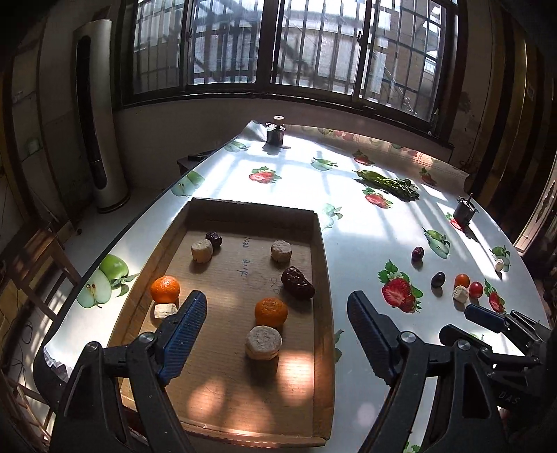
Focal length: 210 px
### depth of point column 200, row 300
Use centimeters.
Approximately 10.9 cm.

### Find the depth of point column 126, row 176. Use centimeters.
163.6 cm from the camera.

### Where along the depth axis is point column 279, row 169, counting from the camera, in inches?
The depth is 20.2 in.

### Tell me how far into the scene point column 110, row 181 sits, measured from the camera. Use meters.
It's roughly 1.351 m from the lens.

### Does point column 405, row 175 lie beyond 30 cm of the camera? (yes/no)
Yes

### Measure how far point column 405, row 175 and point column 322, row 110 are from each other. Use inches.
Around 30.4 in, point to point.

